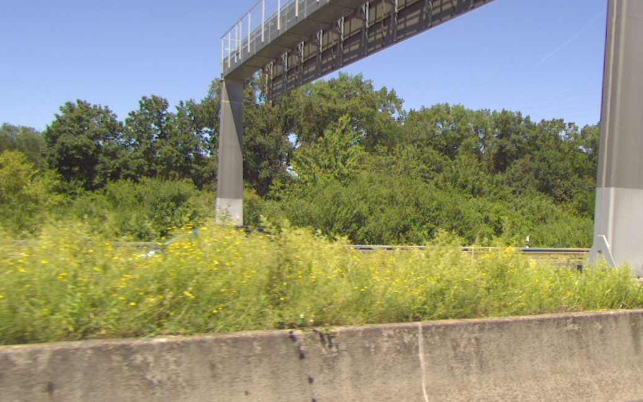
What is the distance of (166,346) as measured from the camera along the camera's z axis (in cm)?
373

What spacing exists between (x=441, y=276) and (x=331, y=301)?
1.30m

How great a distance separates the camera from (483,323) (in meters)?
4.83

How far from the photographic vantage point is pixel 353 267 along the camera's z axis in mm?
4618

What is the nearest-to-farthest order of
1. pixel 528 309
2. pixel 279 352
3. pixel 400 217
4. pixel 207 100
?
pixel 279 352 < pixel 528 309 < pixel 400 217 < pixel 207 100

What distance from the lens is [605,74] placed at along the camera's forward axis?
783 centimetres

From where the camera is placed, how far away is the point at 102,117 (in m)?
62.2

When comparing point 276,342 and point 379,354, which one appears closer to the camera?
point 276,342

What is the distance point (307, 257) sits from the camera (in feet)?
17.2

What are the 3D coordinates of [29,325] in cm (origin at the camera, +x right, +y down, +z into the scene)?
(-173, 71, 368)

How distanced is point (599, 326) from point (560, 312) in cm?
54

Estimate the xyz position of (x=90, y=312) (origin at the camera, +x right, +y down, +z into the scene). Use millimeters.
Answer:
(-1487, 698, 3982)

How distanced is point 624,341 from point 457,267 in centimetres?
188

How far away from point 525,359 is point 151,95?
65.1m

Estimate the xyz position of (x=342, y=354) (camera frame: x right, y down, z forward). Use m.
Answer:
(0.15, 1.03, 4.21)

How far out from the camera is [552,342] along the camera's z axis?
5104 millimetres

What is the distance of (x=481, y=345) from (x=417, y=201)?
27.9 meters

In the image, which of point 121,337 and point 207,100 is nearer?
point 121,337

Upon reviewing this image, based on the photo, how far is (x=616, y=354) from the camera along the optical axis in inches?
215

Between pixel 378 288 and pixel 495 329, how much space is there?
1.01 metres

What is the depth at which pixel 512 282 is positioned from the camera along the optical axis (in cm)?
585

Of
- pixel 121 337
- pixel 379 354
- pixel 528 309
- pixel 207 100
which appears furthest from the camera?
pixel 207 100

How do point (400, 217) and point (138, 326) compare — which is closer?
point (138, 326)
